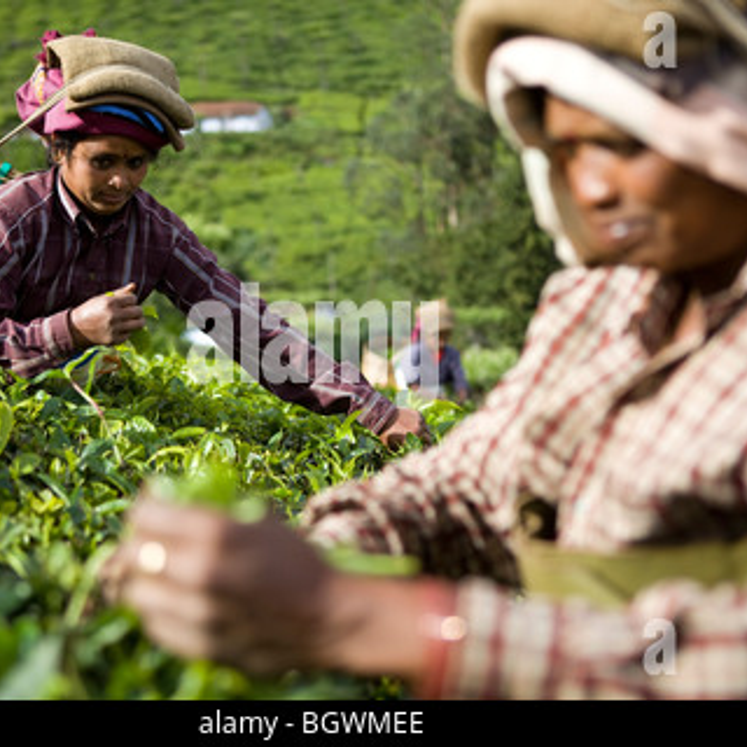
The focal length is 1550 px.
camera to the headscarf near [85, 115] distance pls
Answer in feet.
9.8 feet

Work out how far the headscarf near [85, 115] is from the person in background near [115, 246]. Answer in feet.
0.9 feet

